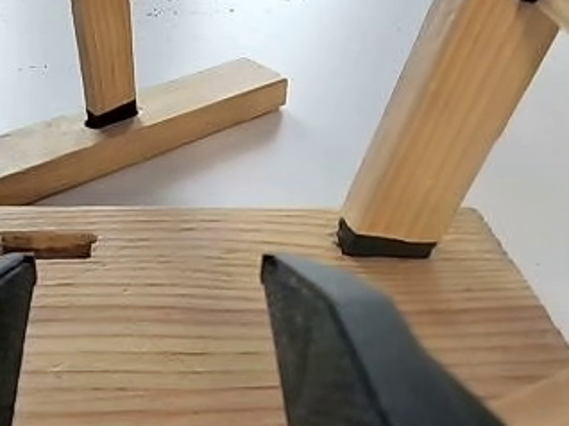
**Question:** Which is at less depth: pixel (398,337) or pixel (351,135)?
**Answer:** Pixel (398,337) is closest.

**Question:** Compute the depth of pixel (258,45) in camera coordinates. (in m)
**Answer:** I'd estimate 0.380m.

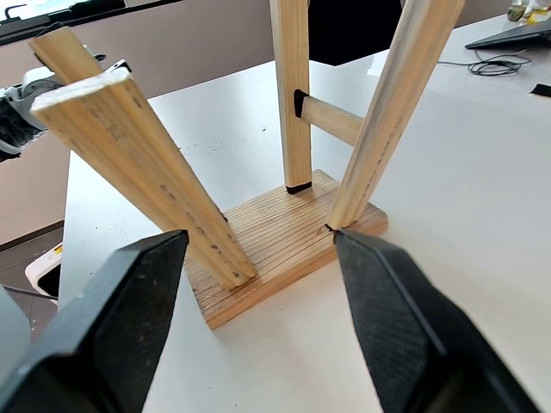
**Question:** Which is at less depth: pixel (65,268) or pixel (188,309)?
**Answer:** Pixel (188,309) is closest.

**Question:** Compute the depth of pixel (355,203) in camera coordinates. (in m)
**Answer:** I'd estimate 0.240m.

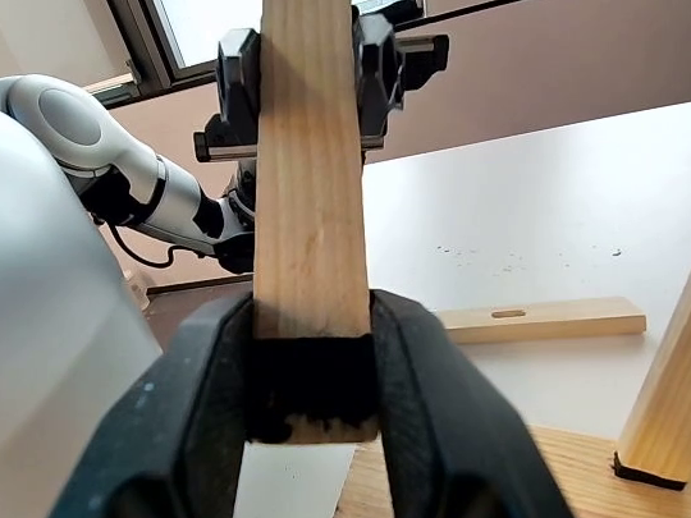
**Question:** Which is at less depth: pixel (236,453) or pixel (681,368)?
**Answer:** Pixel (236,453) is closest.

**Question:** Compute the depth of pixel (96,105) in camera coordinates. (in m)
**Answer:** I'd estimate 0.329m.

